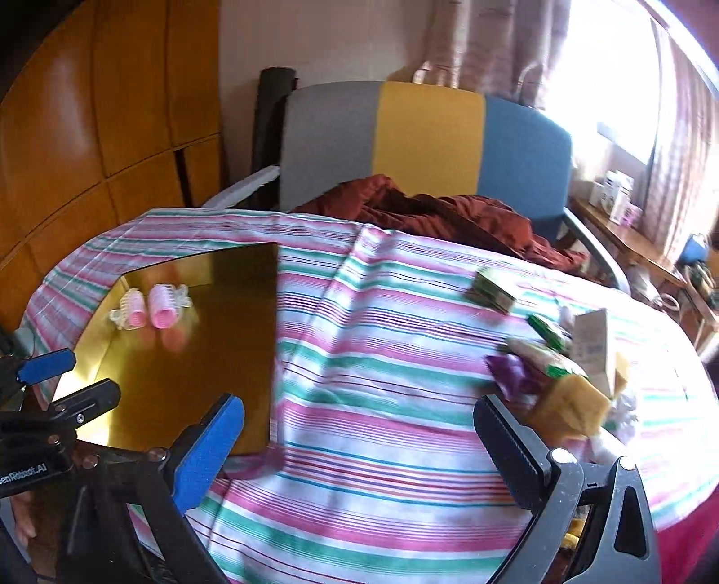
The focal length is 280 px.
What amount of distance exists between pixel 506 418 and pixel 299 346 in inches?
9.00

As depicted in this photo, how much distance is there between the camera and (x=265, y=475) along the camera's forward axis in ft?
0.593

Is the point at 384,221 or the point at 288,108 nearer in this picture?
the point at 384,221

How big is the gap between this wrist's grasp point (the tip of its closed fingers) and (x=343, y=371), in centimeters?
13.9

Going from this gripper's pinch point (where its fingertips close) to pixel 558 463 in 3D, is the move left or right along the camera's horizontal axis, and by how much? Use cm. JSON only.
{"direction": "right", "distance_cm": 6.0}

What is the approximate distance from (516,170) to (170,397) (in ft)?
3.608

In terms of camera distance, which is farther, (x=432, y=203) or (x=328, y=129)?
(x=328, y=129)

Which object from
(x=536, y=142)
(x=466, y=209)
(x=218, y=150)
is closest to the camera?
(x=466, y=209)

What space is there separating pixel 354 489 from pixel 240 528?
0.097 m

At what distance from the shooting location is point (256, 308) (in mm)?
329

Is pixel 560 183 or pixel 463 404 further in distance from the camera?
pixel 560 183

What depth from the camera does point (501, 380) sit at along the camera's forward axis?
235 mm

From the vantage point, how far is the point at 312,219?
1.717 ft

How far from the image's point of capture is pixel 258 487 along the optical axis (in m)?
0.179

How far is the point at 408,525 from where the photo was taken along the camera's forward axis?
158mm

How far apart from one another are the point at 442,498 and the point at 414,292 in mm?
254

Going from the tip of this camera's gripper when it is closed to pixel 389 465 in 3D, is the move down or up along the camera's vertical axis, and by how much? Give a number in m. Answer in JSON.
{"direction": "down", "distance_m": 0.083}

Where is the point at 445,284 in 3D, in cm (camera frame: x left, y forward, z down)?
(-12.3, 38.0, -4.4)

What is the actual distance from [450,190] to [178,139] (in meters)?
1.186

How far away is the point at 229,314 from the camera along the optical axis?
0.321 m

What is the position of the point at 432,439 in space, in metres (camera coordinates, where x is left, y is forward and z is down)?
(-0.064, 0.214, 0.106)

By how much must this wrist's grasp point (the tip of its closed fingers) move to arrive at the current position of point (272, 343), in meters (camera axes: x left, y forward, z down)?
(0.073, 0.092, -0.013)

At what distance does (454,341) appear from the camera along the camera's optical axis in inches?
11.82

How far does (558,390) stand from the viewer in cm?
17.5

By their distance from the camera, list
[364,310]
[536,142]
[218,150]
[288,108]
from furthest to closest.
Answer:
[218,150] > [288,108] > [536,142] > [364,310]

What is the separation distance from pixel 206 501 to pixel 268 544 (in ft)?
0.200

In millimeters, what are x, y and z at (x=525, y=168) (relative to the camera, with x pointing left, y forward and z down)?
(-592, 750, -520)
